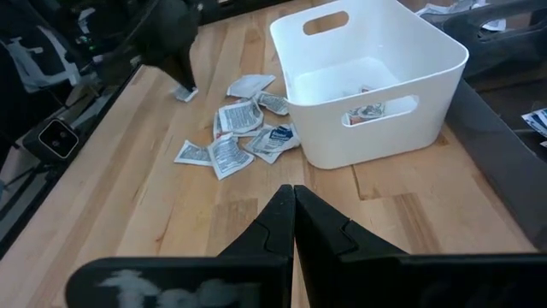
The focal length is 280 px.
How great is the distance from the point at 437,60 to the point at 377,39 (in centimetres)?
12.8

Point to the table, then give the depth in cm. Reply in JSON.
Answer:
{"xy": [171, 205], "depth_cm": 27.9}

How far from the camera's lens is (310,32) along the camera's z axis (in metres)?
0.490

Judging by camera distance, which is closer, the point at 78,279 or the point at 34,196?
the point at 78,279

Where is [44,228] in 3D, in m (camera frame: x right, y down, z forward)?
(-0.251, 0.085, 0.302)

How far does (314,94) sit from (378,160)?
12.9cm

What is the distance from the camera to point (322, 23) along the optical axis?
502mm

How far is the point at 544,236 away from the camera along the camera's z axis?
0.167 meters

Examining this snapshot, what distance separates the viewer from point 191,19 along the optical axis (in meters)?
0.336

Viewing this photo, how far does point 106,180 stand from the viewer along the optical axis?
0.336 meters

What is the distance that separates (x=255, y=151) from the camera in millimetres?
299

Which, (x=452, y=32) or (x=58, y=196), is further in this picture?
(x=58, y=196)

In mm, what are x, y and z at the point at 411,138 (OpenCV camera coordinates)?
(118, -12, 233)

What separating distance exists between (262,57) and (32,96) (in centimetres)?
299.4

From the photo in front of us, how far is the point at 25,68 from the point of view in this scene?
1807 mm

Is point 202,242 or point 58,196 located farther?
point 58,196

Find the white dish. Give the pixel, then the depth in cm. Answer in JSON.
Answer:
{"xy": [367, 77], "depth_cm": 34.0}

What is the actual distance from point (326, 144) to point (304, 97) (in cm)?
13.3

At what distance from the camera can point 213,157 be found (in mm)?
306
